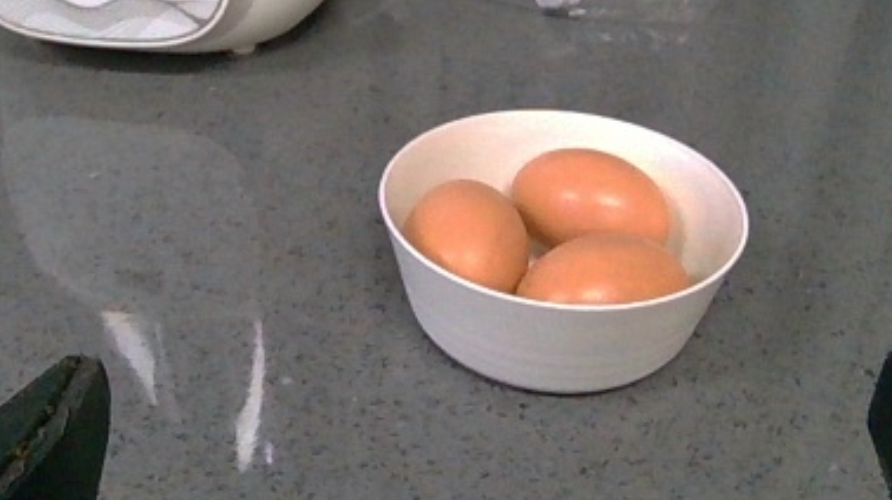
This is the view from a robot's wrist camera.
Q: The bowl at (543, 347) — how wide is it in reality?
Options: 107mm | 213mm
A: 107mm
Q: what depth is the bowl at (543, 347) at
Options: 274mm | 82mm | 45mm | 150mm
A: 274mm
